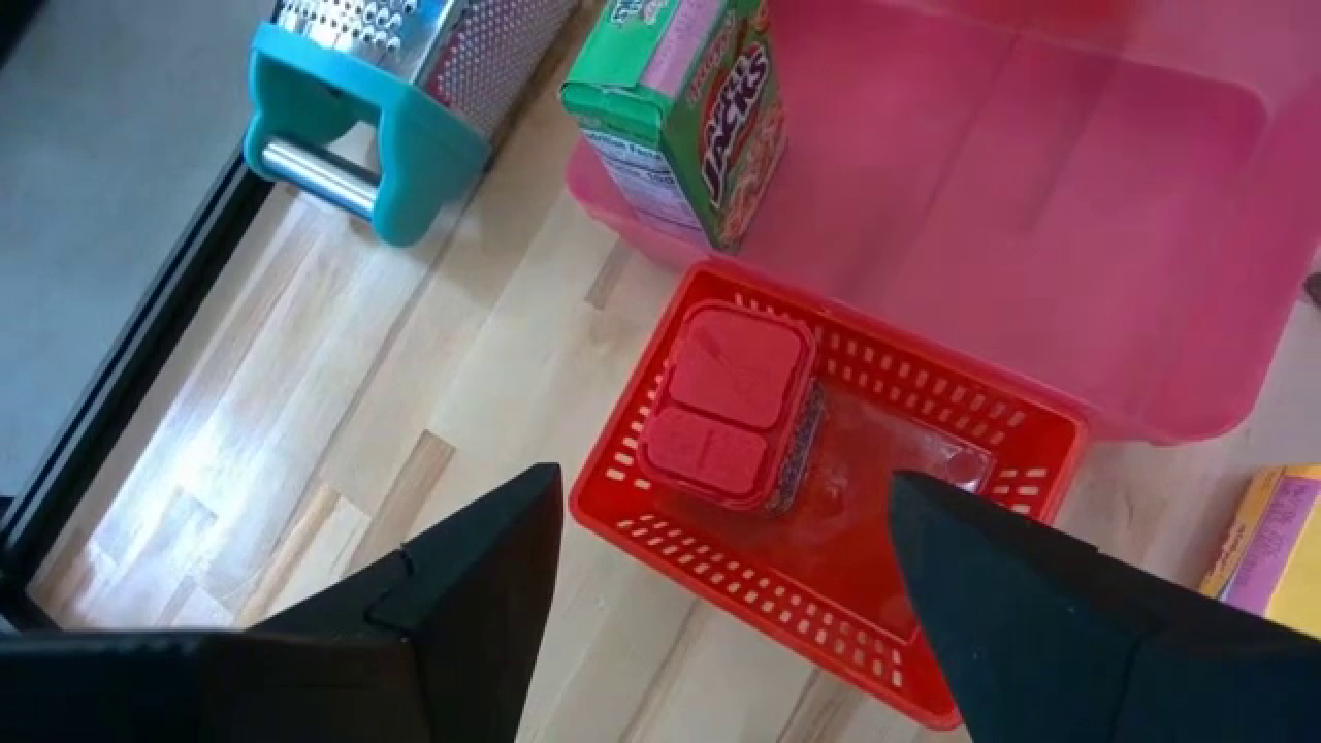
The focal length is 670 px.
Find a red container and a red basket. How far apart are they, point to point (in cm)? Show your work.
Red container: at (723, 422), depth ≈ 21.9 cm
Red basket: at (795, 570), depth ≈ 28.2 cm
Difference in the image plane ≈ 7.6 cm
Depth difference = 28.2 - 21.9 = 6.3 cm
Straight-line distance = sqrt(difference in the image plane^2 + depth difference^2) = sqrt(7.6^2 + 6.3^2) = 9.9 cm
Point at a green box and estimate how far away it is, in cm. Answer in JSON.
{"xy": [671, 85], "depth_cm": 21.1}
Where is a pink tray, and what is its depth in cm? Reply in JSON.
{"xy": [1043, 195], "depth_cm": 29.2}
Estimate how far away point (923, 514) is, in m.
0.094
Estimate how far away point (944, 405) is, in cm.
25.4
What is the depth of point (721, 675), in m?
0.281
